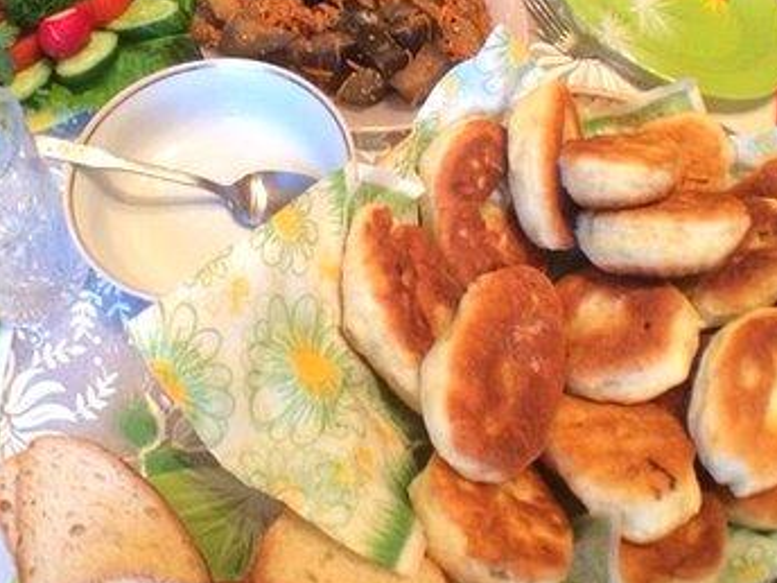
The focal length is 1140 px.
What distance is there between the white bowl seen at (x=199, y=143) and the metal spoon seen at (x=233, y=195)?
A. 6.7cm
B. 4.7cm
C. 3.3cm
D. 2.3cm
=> A
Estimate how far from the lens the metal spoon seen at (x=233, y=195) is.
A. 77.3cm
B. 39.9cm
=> A
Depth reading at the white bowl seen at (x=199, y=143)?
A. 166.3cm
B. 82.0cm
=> B
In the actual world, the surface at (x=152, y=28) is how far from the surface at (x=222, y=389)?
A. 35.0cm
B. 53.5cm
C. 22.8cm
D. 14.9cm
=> A
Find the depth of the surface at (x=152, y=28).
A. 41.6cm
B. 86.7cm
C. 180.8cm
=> B
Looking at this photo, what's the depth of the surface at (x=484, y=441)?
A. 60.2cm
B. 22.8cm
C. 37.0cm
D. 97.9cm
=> A
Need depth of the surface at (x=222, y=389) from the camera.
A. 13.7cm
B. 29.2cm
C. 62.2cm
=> C
